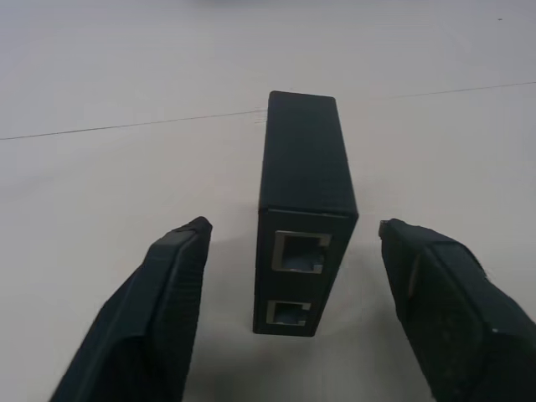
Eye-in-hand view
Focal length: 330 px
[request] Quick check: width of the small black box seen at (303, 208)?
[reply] approximately 2.0cm
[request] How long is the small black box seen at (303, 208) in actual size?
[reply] approximately 7.1cm
